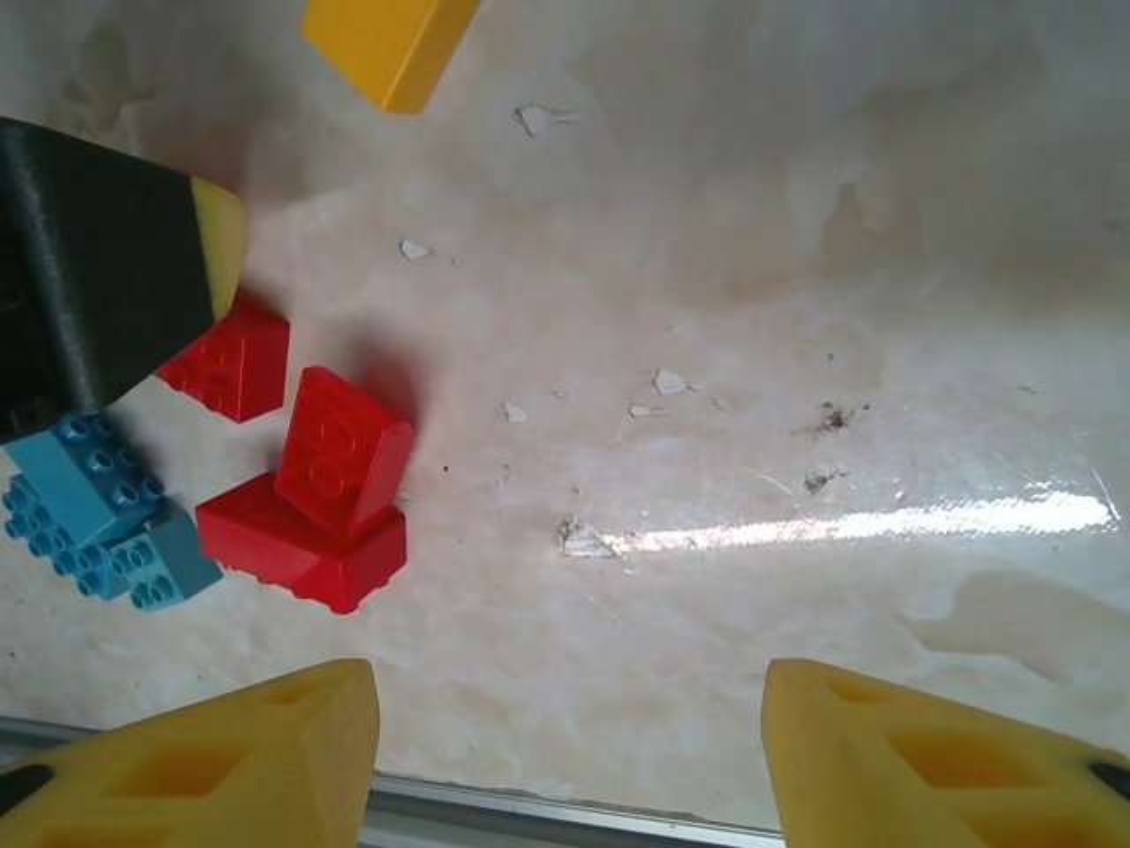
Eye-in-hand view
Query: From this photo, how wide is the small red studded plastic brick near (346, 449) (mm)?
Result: about 37 millimetres
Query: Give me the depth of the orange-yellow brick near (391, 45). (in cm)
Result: about 16.2 centimetres
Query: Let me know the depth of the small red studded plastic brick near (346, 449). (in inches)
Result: about 8.0 inches
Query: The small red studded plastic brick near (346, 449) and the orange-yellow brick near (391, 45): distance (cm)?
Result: about 10.7 centimetres
